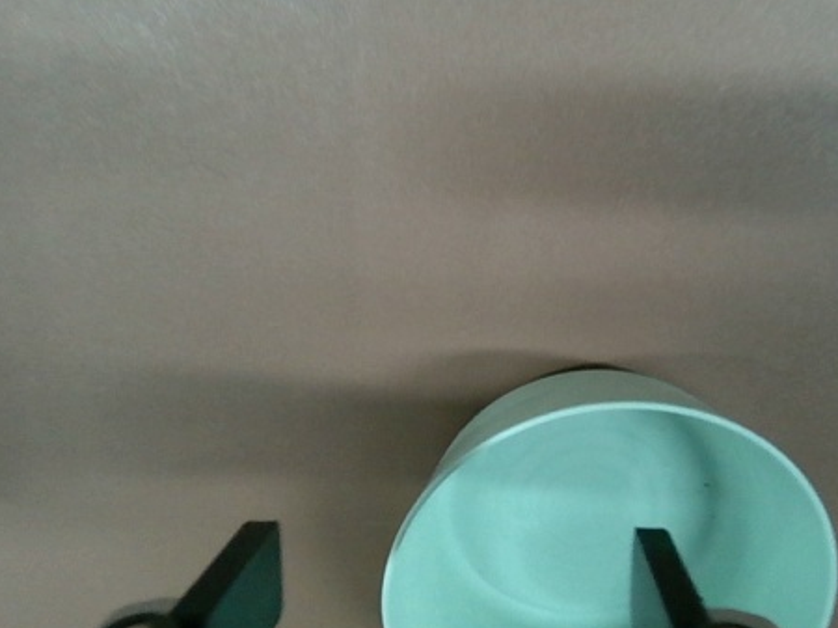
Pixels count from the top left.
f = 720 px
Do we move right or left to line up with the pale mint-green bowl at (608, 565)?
My answer: right.
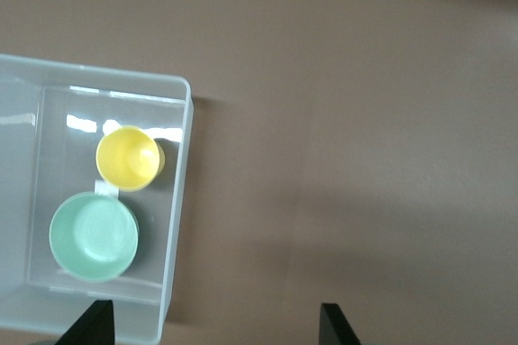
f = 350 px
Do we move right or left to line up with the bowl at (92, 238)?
My answer: left.
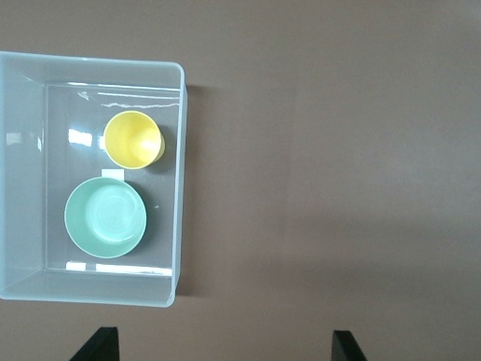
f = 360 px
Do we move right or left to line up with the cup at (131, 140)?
My answer: left.
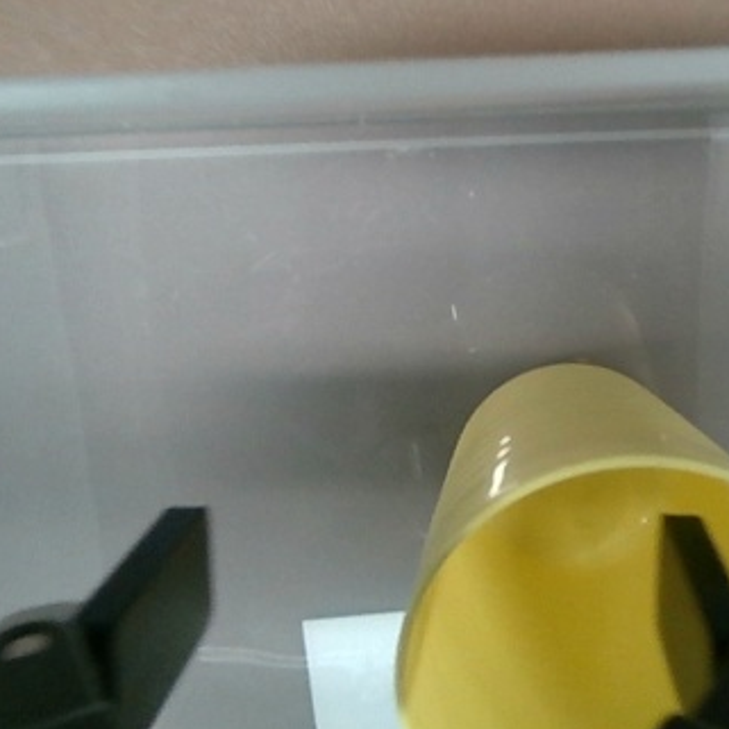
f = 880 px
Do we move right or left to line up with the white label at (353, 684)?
My answer: left.
